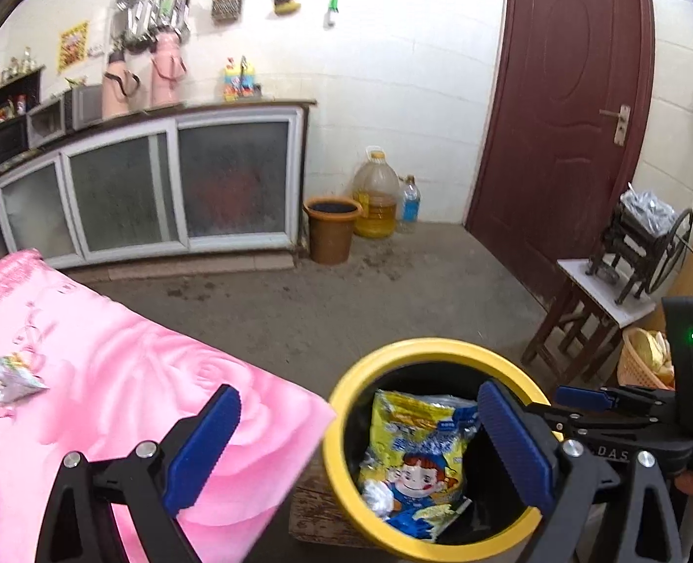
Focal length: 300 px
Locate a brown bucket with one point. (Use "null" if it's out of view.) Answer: (332,227)
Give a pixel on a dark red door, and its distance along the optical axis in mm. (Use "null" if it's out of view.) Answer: (556,113), 1070mm
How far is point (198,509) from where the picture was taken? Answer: Around 142mm.
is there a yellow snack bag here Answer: Yes
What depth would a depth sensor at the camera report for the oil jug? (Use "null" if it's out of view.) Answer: Maybe 1623mm.
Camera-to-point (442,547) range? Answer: Approximately 166mm.
